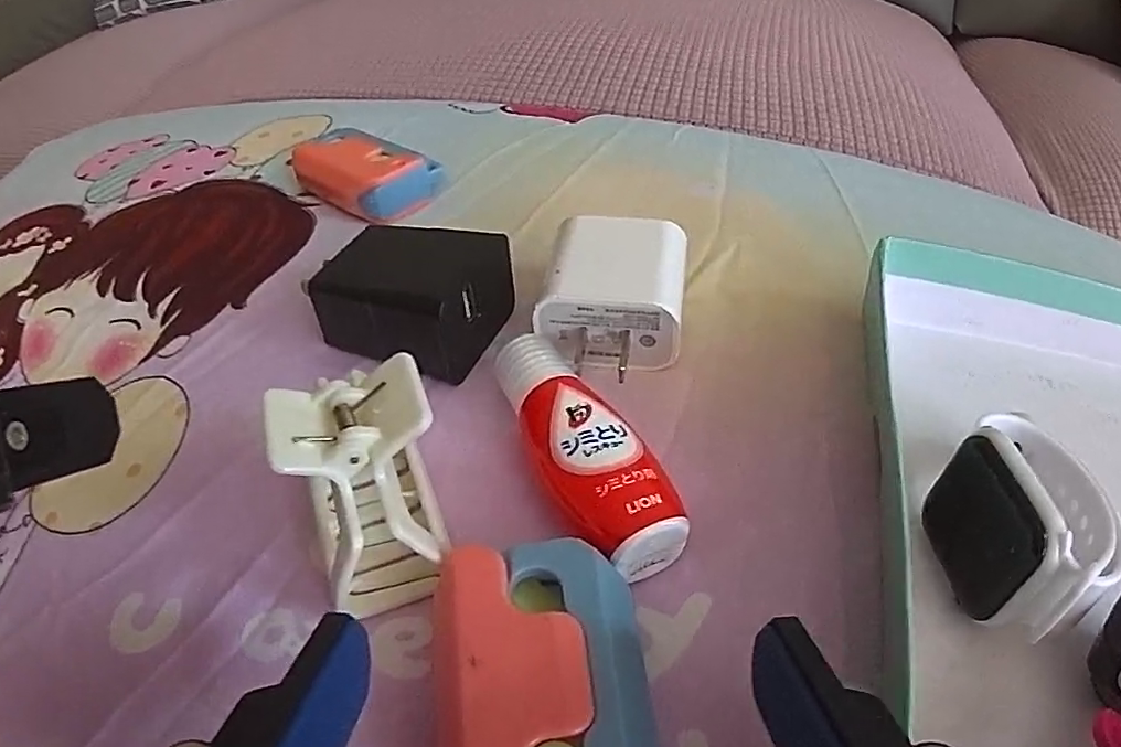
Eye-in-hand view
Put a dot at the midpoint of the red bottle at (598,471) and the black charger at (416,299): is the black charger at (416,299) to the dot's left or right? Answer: left
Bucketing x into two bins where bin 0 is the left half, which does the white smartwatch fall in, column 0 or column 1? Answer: column 1
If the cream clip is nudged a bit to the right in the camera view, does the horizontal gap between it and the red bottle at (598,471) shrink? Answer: yes
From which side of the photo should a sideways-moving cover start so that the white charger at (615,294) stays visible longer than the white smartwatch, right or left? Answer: right
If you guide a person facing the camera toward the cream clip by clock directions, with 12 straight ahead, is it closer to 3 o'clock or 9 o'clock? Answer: 3 o'clock
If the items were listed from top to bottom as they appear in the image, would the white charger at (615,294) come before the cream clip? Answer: yes
